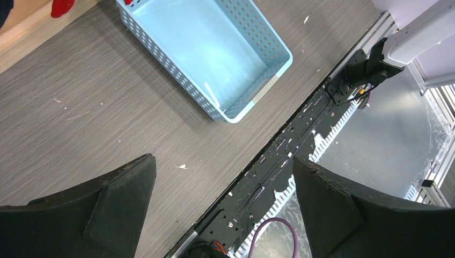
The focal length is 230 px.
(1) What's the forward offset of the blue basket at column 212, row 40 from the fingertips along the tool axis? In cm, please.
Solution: 39.3
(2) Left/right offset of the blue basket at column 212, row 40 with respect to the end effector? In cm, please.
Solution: 2.9 to the left
